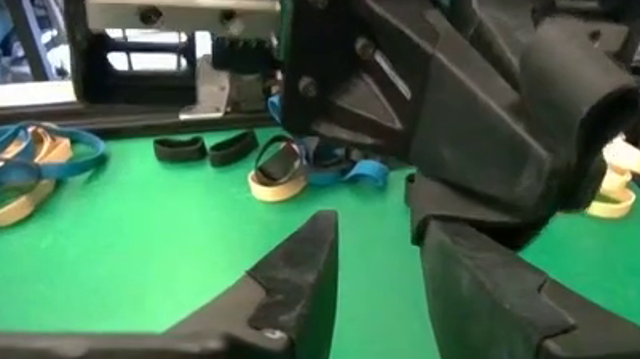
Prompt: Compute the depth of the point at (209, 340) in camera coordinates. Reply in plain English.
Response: Roughly 3.6 cm from the viewpoint.

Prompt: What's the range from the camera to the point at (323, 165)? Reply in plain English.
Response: Looks like 49.2 cm.

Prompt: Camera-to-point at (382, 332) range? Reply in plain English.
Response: Roughly 35.7 cm from the viewpoint.

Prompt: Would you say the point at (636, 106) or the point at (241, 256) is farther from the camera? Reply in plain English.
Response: Farther: the point at (241, 256)

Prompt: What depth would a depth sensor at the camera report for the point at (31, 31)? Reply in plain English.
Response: Looks like 201.2 cm.

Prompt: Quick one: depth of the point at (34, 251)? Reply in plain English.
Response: I'd say 44.1 cm.

